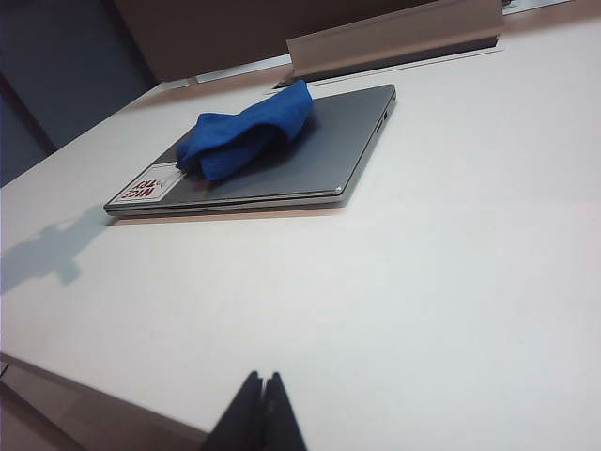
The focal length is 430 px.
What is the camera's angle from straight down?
57°
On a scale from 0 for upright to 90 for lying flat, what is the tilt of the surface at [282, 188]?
87°
